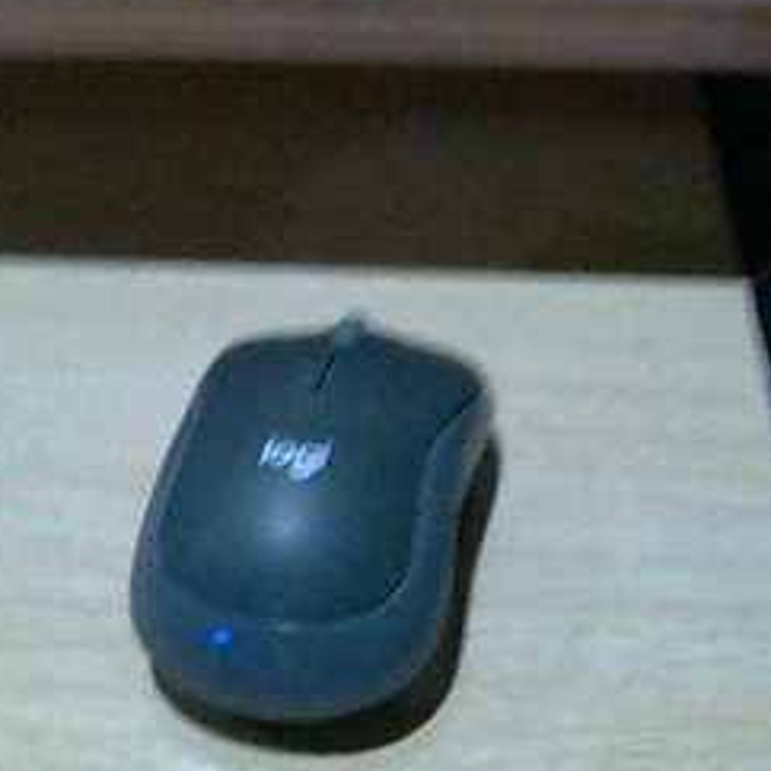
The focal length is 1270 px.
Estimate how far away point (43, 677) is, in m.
0.239
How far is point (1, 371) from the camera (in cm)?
30.8
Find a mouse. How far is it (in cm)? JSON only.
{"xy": [317, 527], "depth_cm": 22.1}
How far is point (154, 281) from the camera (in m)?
0.330
